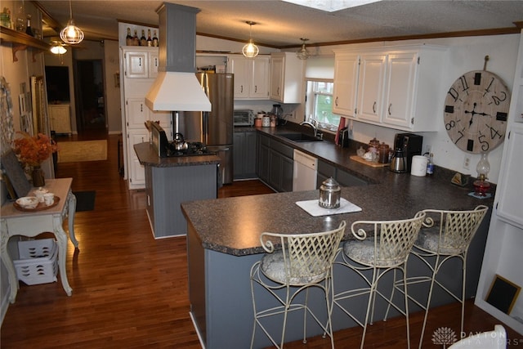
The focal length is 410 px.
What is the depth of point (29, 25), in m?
4.352
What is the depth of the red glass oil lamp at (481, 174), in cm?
346.7
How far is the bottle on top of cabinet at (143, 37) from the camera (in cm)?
637.9
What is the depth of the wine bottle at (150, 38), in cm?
640.6
